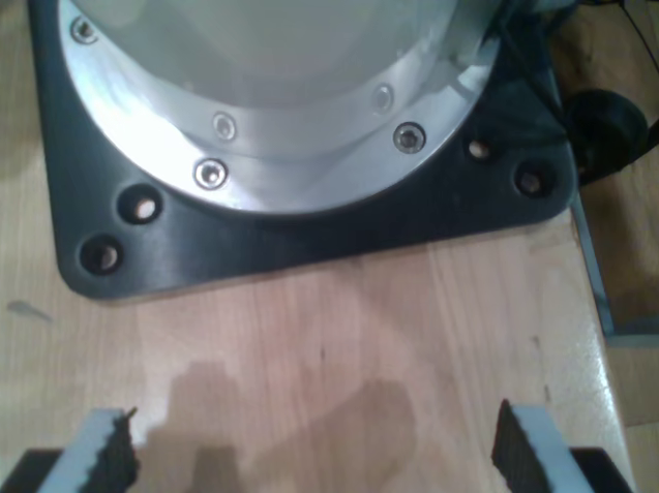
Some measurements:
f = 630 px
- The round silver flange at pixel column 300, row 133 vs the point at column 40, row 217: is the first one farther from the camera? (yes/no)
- no
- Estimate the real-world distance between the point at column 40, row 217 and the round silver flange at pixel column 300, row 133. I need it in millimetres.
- 83 millimetres
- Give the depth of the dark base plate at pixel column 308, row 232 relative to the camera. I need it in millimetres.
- 175 millimetres
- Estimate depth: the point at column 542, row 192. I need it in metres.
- 0.177 metres
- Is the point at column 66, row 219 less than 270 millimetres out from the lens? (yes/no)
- yes
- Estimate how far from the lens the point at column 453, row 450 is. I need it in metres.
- 0.171 metres
